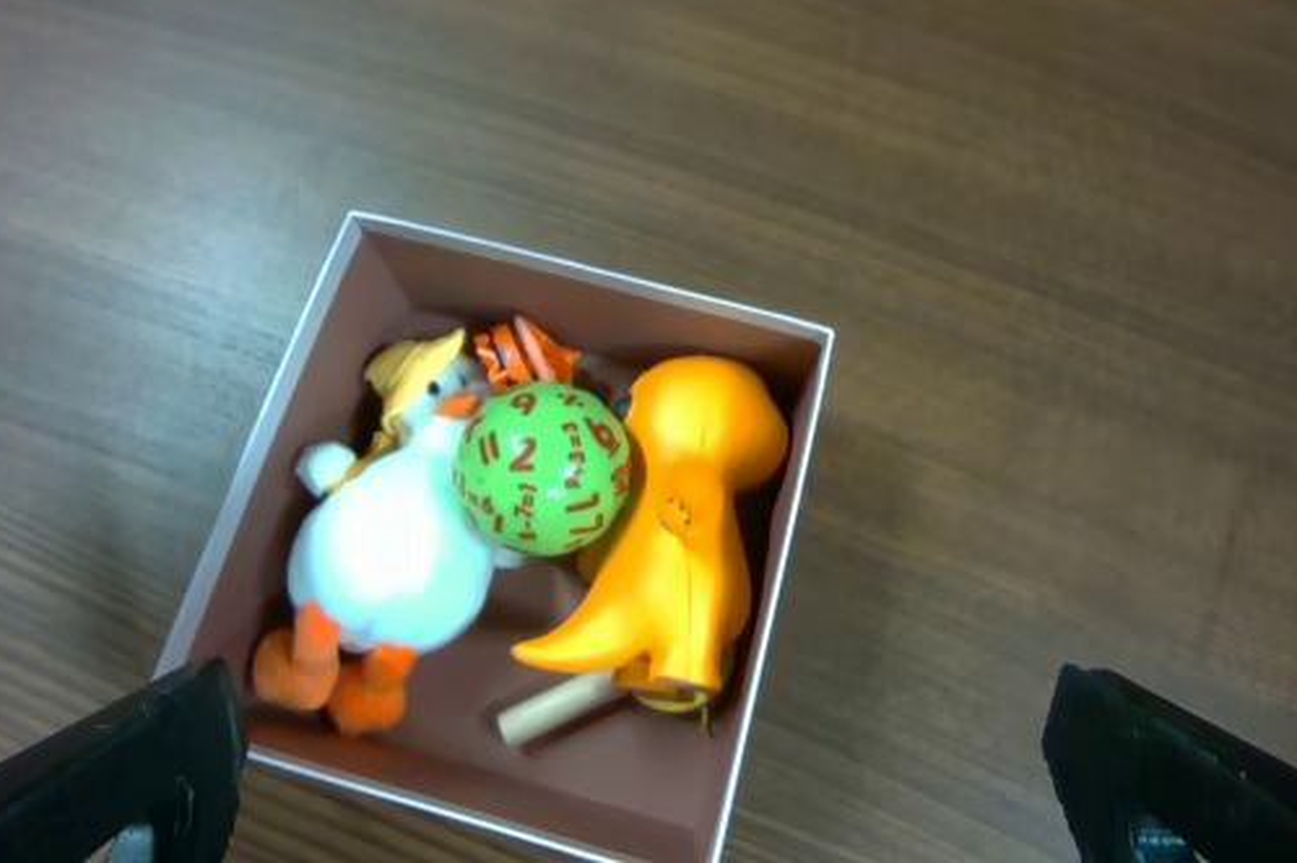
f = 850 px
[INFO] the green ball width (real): 6 cm
